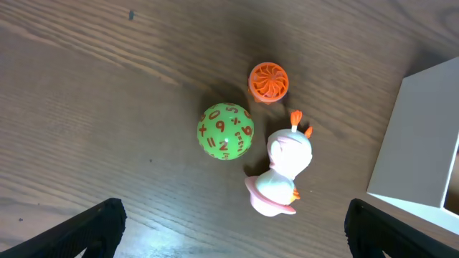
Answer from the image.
Is the small orange round toy @ <268, 79> right or left of the gripper's fingertips from this viewpoint?
a: right b: left
=> a
Is the green ball-like toy displaced by more than 1.7cm from the gripper's pointing axis?
a: Yes b: No
=> a
Compared to the green ball-like toy @ <225, 125>, which way vertically is the small orange round toy @ <268, 79> in the image, down or up?
a: up b: down
=> a
In the direction the gripper is pointing, would moving 7cm leave the fingertips short of the green ball-like toy @ <225, 125>?
a: No b: Yes
=> b
